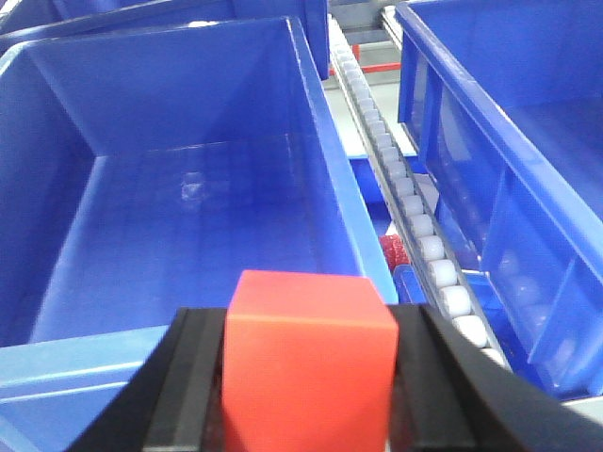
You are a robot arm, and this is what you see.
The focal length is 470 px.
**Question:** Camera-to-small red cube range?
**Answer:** 8.8 cm

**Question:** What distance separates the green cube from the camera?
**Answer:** I can't see the green cube here.

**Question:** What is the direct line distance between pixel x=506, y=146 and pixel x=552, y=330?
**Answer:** 14.5 cm

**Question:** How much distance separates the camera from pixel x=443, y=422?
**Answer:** 7.5 cm

